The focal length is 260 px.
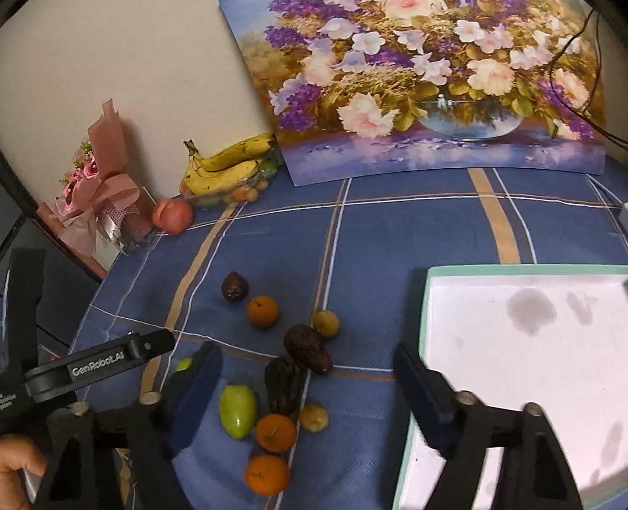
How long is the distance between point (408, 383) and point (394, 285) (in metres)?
0.18

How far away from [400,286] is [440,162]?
0.22 meters

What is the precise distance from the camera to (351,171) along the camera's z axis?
407mm

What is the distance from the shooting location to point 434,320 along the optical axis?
0.725 ft

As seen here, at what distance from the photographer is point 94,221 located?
1.278ft

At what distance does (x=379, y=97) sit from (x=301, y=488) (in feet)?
1.52

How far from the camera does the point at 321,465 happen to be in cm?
17.0

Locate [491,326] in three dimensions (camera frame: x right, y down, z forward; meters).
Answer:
(0.164, 0.062, 0.195)

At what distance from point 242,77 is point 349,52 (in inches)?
8.50

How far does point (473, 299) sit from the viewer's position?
0.716 feet

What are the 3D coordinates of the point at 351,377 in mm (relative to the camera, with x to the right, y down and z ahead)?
(34, 110, 217)

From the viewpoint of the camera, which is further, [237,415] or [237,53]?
[237,53]

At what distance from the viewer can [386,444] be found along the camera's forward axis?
166 millimetres

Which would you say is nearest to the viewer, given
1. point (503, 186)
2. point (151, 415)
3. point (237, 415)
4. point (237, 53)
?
point (151, 415)

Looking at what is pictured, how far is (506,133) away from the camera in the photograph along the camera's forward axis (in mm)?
280

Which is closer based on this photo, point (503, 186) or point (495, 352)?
point (495, 352)

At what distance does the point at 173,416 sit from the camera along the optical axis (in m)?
0.06

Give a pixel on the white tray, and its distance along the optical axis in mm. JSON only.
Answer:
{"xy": [530, 272], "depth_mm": 191}
